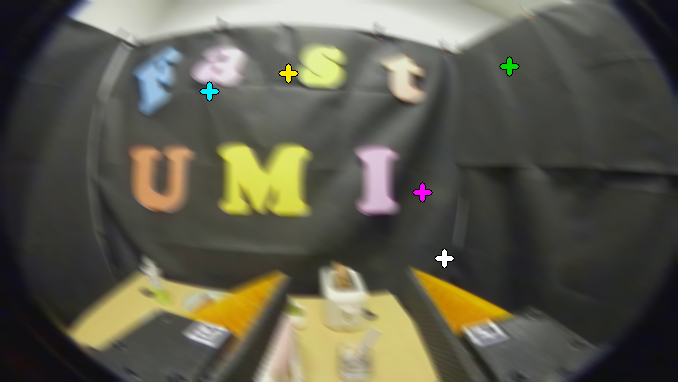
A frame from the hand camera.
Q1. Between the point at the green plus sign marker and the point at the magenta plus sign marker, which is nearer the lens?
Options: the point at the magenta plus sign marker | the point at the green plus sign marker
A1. the point at the green plus sign marker

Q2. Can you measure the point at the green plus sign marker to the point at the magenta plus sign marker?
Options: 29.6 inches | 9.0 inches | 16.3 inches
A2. 29.6 inches

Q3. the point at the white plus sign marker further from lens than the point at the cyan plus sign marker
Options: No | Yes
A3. Yes

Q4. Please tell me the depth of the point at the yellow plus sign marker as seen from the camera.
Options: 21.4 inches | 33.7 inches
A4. 33.7 inches

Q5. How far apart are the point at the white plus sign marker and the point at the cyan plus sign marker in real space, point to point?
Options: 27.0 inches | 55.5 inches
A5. 55.5 inches

